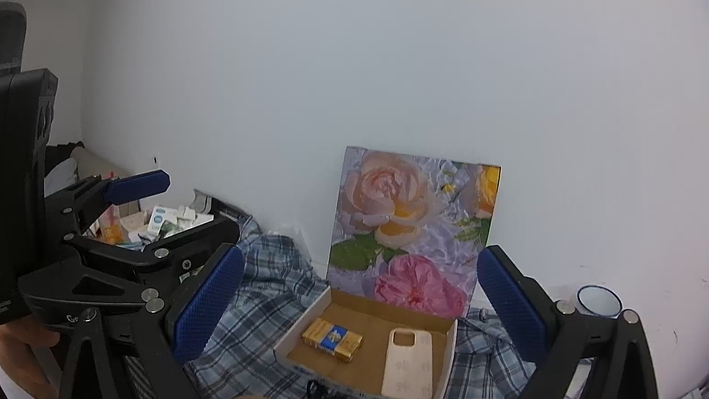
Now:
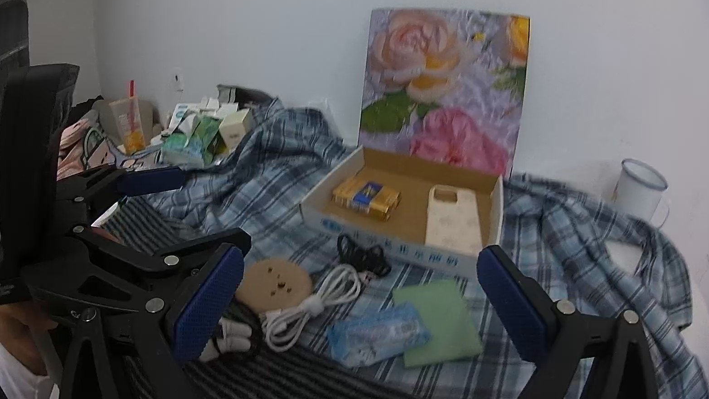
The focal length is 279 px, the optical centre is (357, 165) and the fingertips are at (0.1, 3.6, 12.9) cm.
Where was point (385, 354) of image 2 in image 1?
out of view
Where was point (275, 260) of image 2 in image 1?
[254, 397]
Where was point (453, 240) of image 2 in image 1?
[406, 384]
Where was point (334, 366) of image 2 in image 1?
out of view
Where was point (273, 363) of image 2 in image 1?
out of view
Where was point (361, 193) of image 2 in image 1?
[328, 338]
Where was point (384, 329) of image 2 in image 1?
out of view
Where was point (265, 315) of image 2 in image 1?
out of view
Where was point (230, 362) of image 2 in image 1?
out of view
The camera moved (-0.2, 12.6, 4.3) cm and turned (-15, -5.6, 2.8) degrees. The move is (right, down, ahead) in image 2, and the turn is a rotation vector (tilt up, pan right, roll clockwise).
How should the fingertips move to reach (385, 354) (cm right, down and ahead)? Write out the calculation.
In image 1: out of view, so can't triangulate
Estimated depth ≈ 18.9 cm
Right of the camera ≈ 2.2 cm
Down from the camera ≈ 15.4 cm
Offset = (right, down, depth) − fingertips = (2.2, 15.4, 18.9) − (0.1, 3.6, 12.9) = (2.1, 11.8, 6.0) cm
Between the fingers? no
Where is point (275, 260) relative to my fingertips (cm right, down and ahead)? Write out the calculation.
In image 1: (254, 397)
Lens distortion: too large to triangulate
Estimated depth ≈ 28.7 cm
Right of the camera ≈ -9.1 cm
Down from the camera ≈ 10.5 cm
Offset = (right, down, depth) − fingertips = (-9.1, 10.5, 28.7) − (0.1, 3.6, 12.9) = (-9.2, 6.9, 15.8) cm
Between the fingers? no
